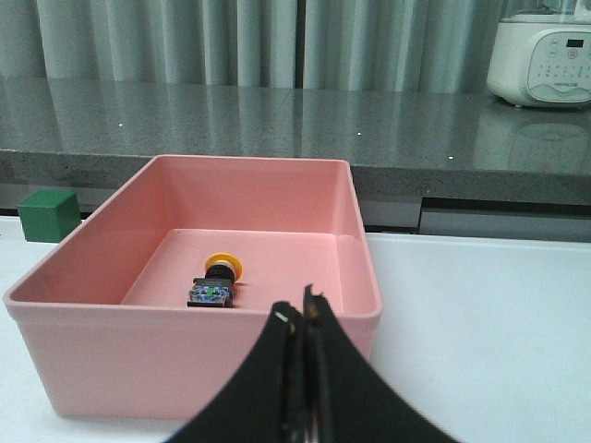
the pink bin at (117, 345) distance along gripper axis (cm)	14.5
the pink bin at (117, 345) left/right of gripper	left
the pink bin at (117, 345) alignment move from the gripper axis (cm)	11.6 to the left, 11.2 down
